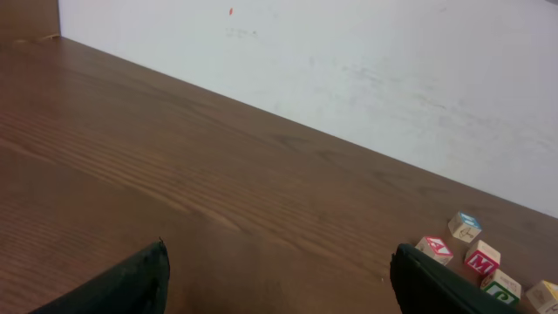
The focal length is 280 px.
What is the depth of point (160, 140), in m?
0.408
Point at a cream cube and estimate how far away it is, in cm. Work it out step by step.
Location: (464, 226)
Endpoints: (454, 236), (473, 218)
Span in pixels = √((473 − 454)² + (236 − 218)²) = 26 px
Real span ≈ 4.0 cm
Depth = focal length × real span / span in pixels = 280 × 4.0 / 26 = 43.1 cm
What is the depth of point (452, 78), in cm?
52.6
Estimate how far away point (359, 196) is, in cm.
45.4
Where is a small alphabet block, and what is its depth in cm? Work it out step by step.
Location: (481, 256)
Endpoints: (475, 270), (491, 246)
Span in pixels = √((491 − 475)² + (270 − 246)²) = 29 px
Real span ≈ 4.0 cm
Depth = focal length × real span / span in pixels = 280 × 4.0 / 29 = 38.6 cm
